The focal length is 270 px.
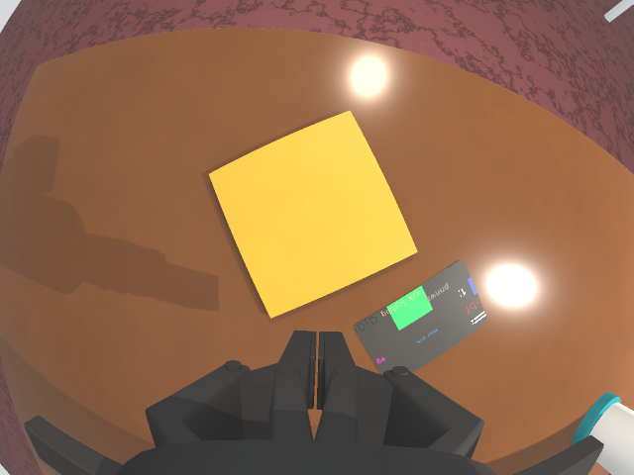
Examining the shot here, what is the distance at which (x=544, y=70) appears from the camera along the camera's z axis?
32.79 inches

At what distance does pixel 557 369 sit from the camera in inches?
6.46

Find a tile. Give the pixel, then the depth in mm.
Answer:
(311, 214), 161 mm

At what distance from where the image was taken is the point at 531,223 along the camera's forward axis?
165 millimetres

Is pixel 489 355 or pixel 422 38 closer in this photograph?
pixel 489 355

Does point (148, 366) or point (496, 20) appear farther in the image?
point (496, 20)

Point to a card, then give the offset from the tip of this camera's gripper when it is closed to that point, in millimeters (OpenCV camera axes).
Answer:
(424,321), offset (71, 6, 58)

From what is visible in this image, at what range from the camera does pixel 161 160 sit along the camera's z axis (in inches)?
6.67

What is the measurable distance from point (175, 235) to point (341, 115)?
0.14 m

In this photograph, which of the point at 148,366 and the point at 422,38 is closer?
the point at 148,366

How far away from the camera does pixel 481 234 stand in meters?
0.17

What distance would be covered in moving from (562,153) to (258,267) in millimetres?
269

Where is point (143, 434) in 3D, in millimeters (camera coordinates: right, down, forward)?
(-161, 183, 169)

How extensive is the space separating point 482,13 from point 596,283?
143.6 cm

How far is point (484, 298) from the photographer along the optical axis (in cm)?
16.6

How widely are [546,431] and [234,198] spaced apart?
37.7cm

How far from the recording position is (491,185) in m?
0.17

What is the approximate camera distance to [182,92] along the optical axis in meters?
0.17

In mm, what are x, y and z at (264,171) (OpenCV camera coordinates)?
(-32, -40, 161)
